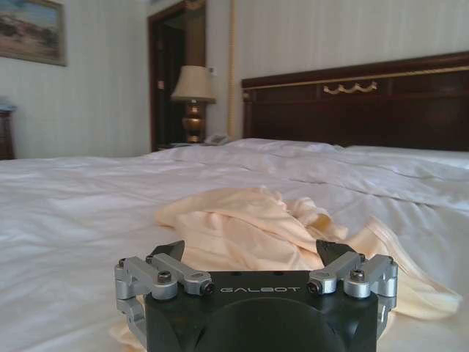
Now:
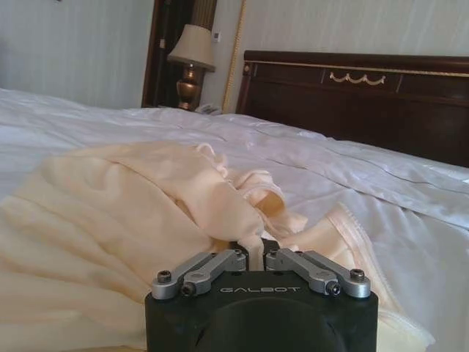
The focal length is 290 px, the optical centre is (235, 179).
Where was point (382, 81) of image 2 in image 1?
[374, 87]
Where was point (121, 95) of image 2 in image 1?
[130, 139]
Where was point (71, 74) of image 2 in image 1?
[83, 128]
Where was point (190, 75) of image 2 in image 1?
[193, 110]
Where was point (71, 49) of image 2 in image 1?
[80, 106]
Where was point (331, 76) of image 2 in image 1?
[326, 90]
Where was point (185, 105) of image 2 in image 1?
[195, 138]
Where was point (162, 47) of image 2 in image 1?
[161, 88]
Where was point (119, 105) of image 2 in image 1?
[130, 149]
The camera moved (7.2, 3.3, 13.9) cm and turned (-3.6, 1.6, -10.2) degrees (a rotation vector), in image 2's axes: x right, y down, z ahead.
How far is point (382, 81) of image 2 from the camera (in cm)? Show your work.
In image 1: (374, 87)
Lens distortion: small
Without the rotation = (374, 87) rotated by (3.6, -1.6, 10.2) degrees = (382, 94)
Disparity in y = 94 - 81 = 13 px
Pixels from centre = 94 - 179 = -85 px
Depth = (focal length * move down - pixels from centre * move ahead) / disparity = (290 * 3.3 - (-85) * 13.9) / 13 = (957 - (-1181.5)) / 13 = 2138.5 / 13 = 164.5 cm
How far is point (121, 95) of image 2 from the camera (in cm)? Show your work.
In image 1: (130, 139)
Lens distortion: small
Without the rotation = (130, 139) rotated by (3.6, -1.6, 10.2) degrees = (130, 101)
Disparity in x = 130 - 121 = 9 px, too small to triangulate
Depth ~ 352.9 cm
